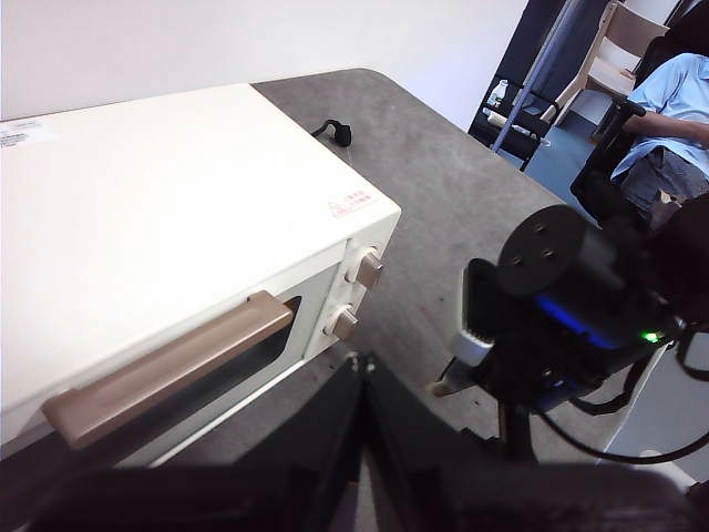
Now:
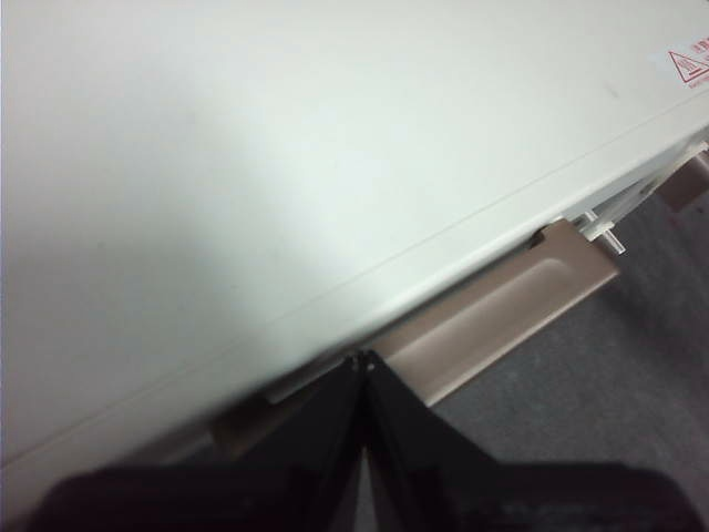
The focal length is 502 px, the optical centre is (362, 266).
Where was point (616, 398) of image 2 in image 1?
hidden
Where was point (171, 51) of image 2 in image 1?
[20, 220]
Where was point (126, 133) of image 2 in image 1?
out of view
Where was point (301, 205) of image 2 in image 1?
[97, 291]
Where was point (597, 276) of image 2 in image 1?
[277, 315]
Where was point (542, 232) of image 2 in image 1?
[250, 297]
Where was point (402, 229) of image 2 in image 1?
[158, 298]
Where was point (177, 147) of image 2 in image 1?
[23, 268]
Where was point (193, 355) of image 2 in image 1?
[30, 365]
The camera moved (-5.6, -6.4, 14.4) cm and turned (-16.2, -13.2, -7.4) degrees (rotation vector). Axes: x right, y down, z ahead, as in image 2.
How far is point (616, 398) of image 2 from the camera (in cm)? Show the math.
In image 1: hidden, so can't triangulate
Depth: about 36.6 cm
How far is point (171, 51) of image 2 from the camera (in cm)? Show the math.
In image 1: (20, 220)
Lens distortion: small
Corrected for the turn = (20, 220) rotated by (16.2, 13.2, 7.4) degrees = (167, 48)
Disparity in x = 167 - 171 = -4 px, too small to triangulate
Depth: about 16.9 cm
